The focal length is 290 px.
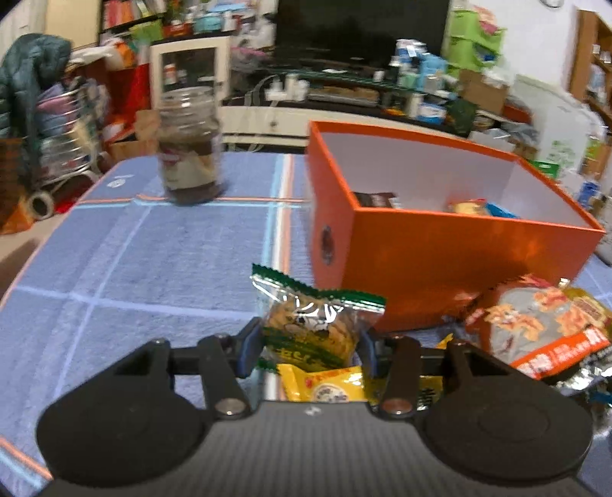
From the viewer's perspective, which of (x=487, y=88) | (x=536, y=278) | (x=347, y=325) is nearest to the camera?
(x=347, y=325)

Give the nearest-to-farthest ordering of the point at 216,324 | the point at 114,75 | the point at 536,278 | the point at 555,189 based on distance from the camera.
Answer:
the point at 536,278 → the point at 216,324 → the point at 555,189 → the point at 114,75

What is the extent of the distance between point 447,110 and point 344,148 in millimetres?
1406

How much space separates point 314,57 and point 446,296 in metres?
1.68

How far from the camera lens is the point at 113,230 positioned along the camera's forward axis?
25.9 centimetres

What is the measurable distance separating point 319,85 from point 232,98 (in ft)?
1.55

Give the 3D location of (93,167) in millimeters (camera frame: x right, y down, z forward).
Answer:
(-983, -382, 935)

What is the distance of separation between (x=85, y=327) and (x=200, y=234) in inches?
5.68

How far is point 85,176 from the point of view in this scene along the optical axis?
3.025ft

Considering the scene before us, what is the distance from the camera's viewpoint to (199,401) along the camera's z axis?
5.76 inches

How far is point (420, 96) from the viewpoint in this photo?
1284 millimetres

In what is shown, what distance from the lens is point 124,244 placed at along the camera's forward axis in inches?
9.58

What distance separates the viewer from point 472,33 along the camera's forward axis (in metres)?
1.18

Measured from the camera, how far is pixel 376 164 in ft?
0.95

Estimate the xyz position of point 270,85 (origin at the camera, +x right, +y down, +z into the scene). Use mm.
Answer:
(-241, -891, 1306)

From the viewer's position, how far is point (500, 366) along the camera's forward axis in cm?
7.2

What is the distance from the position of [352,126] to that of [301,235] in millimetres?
120

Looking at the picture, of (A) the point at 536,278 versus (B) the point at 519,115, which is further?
(B) the point at 519,115

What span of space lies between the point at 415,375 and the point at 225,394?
5.2cm

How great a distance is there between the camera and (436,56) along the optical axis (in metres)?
1.19

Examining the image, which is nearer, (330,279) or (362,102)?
(330,279)

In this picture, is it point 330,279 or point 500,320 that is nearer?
point 500,320

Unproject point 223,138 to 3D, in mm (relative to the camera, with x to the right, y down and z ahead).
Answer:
(-491, -616, 1375)
